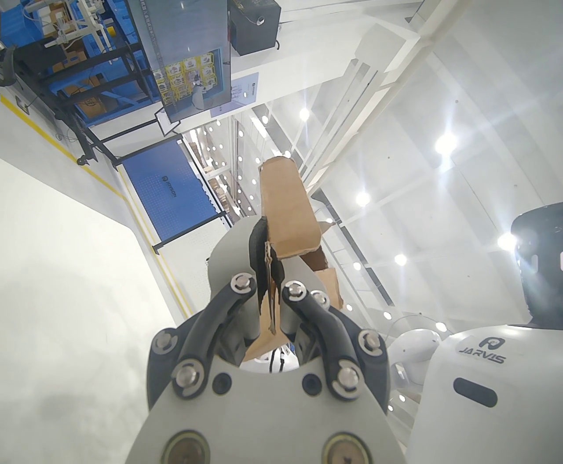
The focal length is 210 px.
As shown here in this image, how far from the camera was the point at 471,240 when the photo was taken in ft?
11.261

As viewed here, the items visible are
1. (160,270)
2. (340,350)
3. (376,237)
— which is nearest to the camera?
(340,350)

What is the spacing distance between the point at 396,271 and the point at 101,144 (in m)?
6.062

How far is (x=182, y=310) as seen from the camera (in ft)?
9.584

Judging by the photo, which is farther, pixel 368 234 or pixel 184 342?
pixel 368 234

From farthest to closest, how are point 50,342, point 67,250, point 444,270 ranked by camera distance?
point 444,270 → point 67,250 → point 50,342

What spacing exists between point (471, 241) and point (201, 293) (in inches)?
179.22

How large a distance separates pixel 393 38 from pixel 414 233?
135.87 inches

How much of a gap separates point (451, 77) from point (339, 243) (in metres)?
4.204

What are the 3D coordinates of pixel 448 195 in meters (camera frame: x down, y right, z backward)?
(-0.702, 3.118, -3.507)

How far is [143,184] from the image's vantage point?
3.255m

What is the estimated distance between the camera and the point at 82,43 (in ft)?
6.289

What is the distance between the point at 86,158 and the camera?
2.007 metres

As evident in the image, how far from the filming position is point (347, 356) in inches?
2.50

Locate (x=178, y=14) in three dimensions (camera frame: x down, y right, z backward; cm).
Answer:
(-177.0, -72.4, -153.4)

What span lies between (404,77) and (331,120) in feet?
4.633

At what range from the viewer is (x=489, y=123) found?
2717 millimetres

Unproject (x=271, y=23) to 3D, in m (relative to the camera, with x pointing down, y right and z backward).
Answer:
(-2.768, 0.031, -2.580)

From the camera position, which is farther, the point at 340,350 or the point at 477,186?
the point at 477,186

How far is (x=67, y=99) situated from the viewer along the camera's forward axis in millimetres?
1773

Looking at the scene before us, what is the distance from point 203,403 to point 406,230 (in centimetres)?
521.7

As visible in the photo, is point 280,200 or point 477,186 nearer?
point 280,200

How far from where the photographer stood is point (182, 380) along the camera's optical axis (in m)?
0.056
